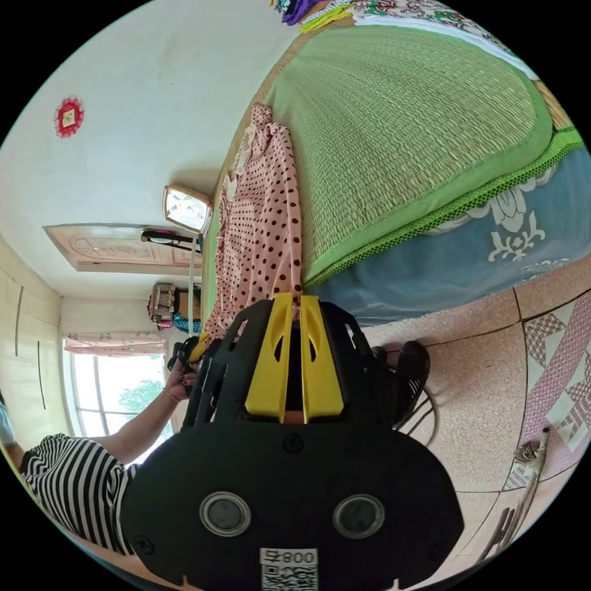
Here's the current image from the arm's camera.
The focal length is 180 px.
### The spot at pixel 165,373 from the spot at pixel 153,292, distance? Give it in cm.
172.4

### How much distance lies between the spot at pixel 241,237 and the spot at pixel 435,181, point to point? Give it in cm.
48.1

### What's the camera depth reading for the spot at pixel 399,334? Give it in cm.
72.4

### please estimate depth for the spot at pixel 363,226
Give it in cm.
14.1

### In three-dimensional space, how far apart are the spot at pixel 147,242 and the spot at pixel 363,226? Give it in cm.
242.8

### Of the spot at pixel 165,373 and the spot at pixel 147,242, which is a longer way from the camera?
spot at pixel 165,373

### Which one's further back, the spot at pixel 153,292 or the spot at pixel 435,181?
spot at pixel 153,292

